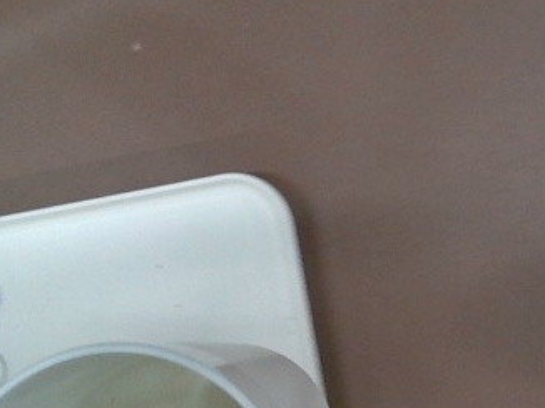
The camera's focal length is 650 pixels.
Tell me how far into the scene point <463, 56> sits, measured from the camera. Measure in m. 0.341 m
How far away from the viewer does point <266, 189> sit? Measure in m. 0.359 m
Next, the distance between point <544, 236> and point <266, 189>. Measure in m. 0.153 m
I'd like the distance from the camera to point <370, 313>. Measure in m. 0.354 m
